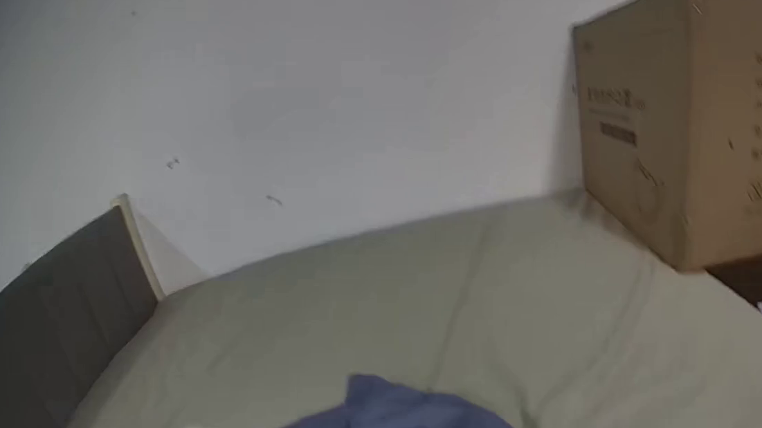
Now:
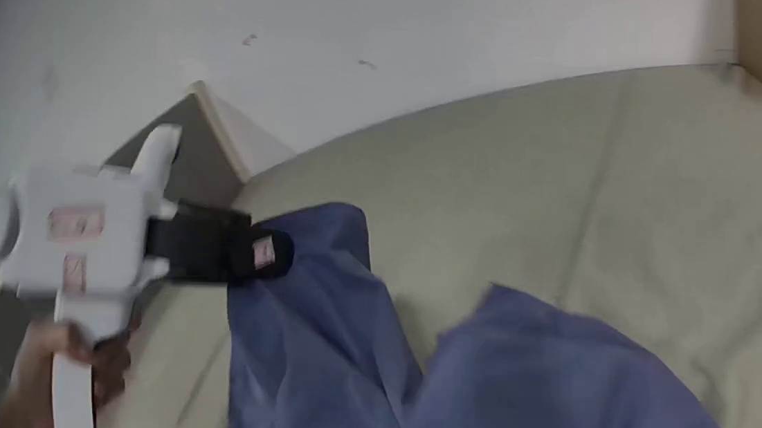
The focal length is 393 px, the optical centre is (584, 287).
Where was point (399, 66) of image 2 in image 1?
[303, 201]
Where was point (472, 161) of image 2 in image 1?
[365, 289]
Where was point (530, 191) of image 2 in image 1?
[410, 311]
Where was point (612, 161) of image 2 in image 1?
[472, 285]
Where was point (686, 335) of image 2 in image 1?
[517, 399]
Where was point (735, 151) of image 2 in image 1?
[566, 267]
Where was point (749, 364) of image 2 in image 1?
[560, 411]
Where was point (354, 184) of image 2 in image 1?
[269, 306]
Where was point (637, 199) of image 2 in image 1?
[488, 312]
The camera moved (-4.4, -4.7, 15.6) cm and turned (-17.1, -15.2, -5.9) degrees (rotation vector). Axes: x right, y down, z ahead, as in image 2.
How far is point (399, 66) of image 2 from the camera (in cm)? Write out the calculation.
Match in image 1: (303, 201)
Lens distortion: too large to triangulate
Depth ≈ 81.6 cm
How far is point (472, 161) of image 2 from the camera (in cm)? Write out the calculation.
Match in image 1: (365, 289)
Lens distortion: too large to triangulate
Depth ≈ 59.0 cm
